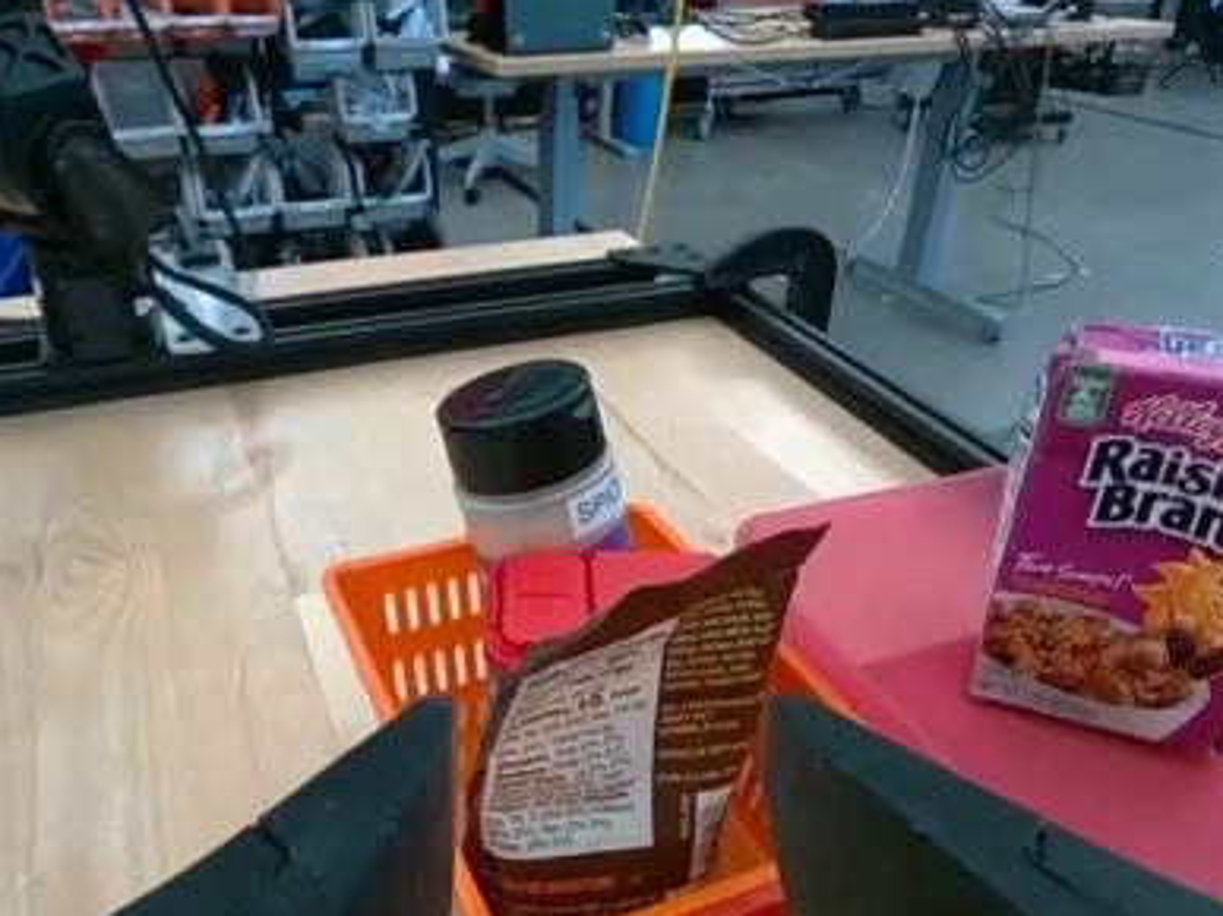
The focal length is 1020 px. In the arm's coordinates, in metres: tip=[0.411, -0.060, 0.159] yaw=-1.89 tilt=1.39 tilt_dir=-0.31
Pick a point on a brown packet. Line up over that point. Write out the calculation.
Brown packet: pixel (624, 715)
Spot straight below the gripper: below the image
Error right in the image ≈ 0.012 m
Error up in the image ≈ 0.086 m
Image right, in the arm's axes = (cos(yaw), sin(yaw)) = (cos(-1.89), sin(-1.89)) = (-0.314, -0.949)
Image up, in the arm's axes = (-sin(yaw), cos(yaw)) = (0.949, -0.314)
Move = error right * image right + error up * image up = 0.012 * (-0.314, -0.949) + 0.086 * (0.949, -0.314) = (0.078, -0.038) m
New position = tip + move = (0.411, -0.060) + (0.078, -0.038) = (0.489, -0.098) m
Distance to move = sqrt(0.078^2 + (-0.038)^2) = 0.087 m
Lined up before moving (within 0.02 m)? 0.087 >= 0.02, so no
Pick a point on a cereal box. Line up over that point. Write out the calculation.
Cereal box: pixel (1192, 427)
Spot straight below the gripper: below the image
Error right in the image ≈ 0.172 m
Error up in the image ≈ 0.168 m
Image right, in the arm's axes = (cos(yaw), sin(yaw)) = (cos(-1.89), sin(-1.89)) = (-0.314, -0.949)
Image up, in the arm's axes = (-sin(yaw), cos(yaw)) = (0.949, -0.314)
Move = error right * image right + error up * image up = 0.172 * (-0.314, -0.949) + 0.168 * (0.949, -0.314) = (0.105, -0.216) m
New position = tip + move = (0.411, -0.060) + (0.105, -0.216) = (0.516, -0.276) m
Distance to move = sqrt(0.105^2 + (-0.216)^2) = 0.240 m
Lined up before moving (within 0.02 m)? 0.240 >= 0.02, so no
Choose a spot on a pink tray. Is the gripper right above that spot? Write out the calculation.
Pink tray: pixel (886, 614)
Spot straight below the gripper: below the image
Error right in the image ≈ 0.116 m
Error up in the image ≈ 0.212 m
Image right, in the arm's axes = (cos(yaw), sin(yaw)) = (cos(-1.89), sin(-1.89)) = (-0.314, -0.949)
Image up, in the arm's axes = (-sin(yaw), cos(yaw)) = (0.949, -0.314)
Move = error right * image right + error up * image up = 0.116 * (-0.314, -0.949) + 0.212 * (0.949, -0.314) = (0.165, -0.177) m
New position = tip + move = (0.411, -0.060) + (0.165, -0.177) = (0.576, -0.237) m
Distance to move = sqrt(0.165^2 + (-0.177)^2) = 0.242 m
Lined up (within 0.02 m)? 0.242 >= 0.02, so no
